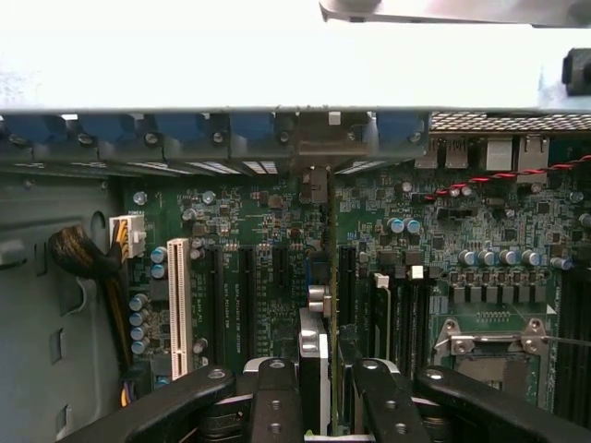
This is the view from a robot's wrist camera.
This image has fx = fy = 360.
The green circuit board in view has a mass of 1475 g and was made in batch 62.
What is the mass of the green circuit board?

The green circuit board has a mass of 1475 g.

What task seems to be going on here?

Inserting or removing a computer expansion card

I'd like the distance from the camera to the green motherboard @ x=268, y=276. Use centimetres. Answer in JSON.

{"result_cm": 22.6}

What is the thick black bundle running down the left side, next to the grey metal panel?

A bundle of power cables

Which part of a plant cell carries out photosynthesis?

The chloroplast

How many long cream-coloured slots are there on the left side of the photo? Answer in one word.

One

